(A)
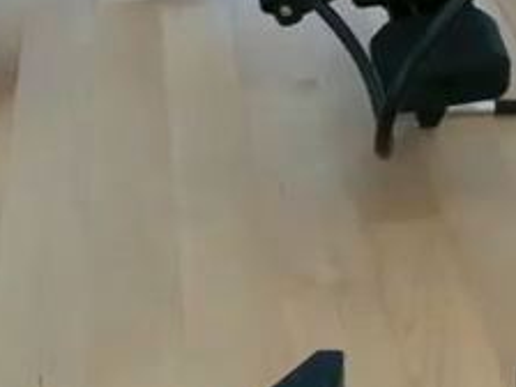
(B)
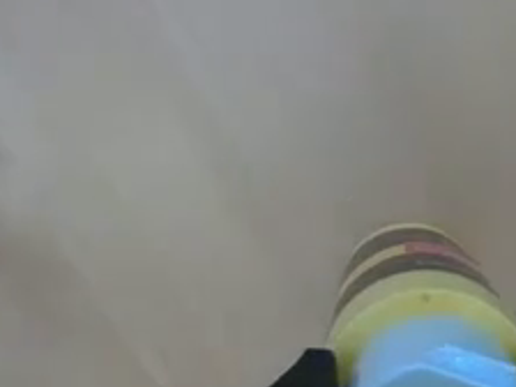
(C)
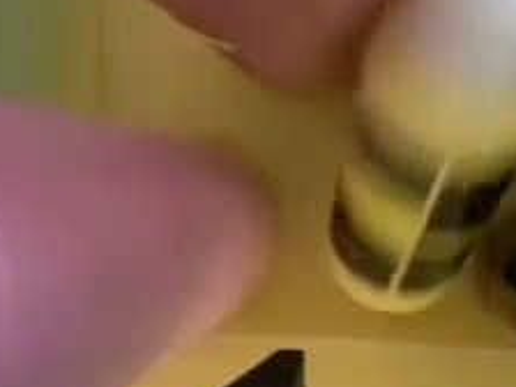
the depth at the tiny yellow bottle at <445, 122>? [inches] It's roughly 5.1 in from the lens.
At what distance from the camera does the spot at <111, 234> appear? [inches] 3.6 in, roughly.
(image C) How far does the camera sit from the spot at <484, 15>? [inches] The spot at <484, 15> sits about 4.8 in away.
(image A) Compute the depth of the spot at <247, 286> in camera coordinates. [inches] About 14.7 in from the camera.
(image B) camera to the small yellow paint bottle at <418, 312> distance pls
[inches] Depth: 4.1 in.
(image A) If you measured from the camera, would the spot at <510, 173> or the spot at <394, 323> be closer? The closer one is the spot at <394, 323>.
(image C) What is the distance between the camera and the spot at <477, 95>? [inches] Roughly 4.9 in from the viewpoint.
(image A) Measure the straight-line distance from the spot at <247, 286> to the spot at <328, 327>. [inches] About 1.9 in apart.
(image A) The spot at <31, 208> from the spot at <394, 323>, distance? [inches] roughly 8.2 in
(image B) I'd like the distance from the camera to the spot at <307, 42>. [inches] The camera is 7.4 in from the spot at <307, 42>.
